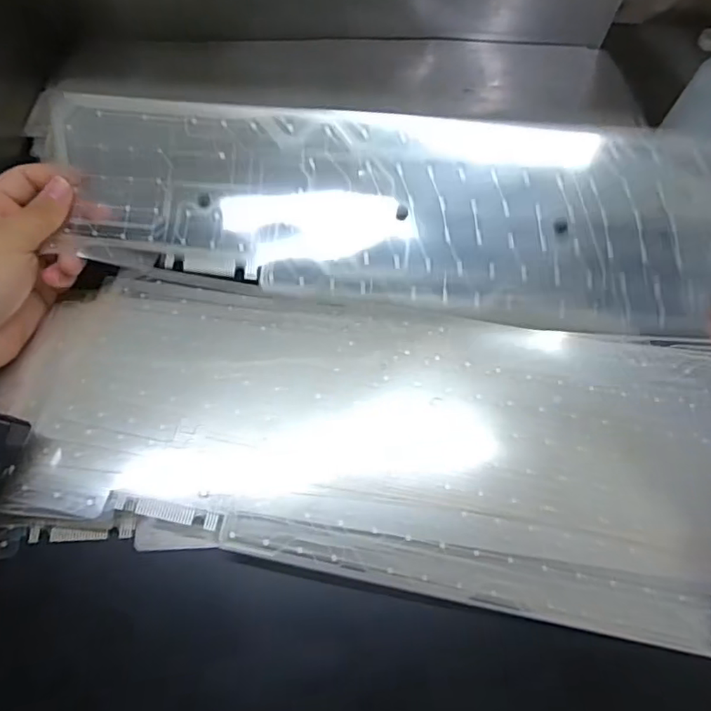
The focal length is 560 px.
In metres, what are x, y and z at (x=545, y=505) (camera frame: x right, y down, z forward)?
(0.106, 0.083, 0.319)

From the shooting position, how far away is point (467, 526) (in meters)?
0.315

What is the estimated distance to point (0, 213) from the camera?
340 millimetres

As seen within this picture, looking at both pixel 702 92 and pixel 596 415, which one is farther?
pixel 702 92

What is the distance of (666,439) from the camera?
13.15 inches

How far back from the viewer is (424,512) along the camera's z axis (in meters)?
0.316

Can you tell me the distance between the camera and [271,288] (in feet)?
1.121

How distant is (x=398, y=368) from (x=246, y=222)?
132mm

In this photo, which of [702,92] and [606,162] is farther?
[702,92]

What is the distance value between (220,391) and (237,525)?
0.079 metres

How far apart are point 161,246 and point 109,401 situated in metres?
0.101

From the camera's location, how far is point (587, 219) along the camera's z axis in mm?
325

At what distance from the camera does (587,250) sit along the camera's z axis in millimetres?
326

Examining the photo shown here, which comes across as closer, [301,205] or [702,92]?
[301,205]

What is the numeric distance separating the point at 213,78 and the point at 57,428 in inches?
13.46

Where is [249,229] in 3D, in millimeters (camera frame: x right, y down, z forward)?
(-66, -80, 344)

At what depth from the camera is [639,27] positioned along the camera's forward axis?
0.549 meters

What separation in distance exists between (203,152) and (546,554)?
31.3cm

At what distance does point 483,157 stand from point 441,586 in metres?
0.245

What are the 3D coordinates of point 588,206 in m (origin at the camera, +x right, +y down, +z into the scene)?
(0.137, -0.088, 0.325)

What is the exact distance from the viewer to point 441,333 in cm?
35.1
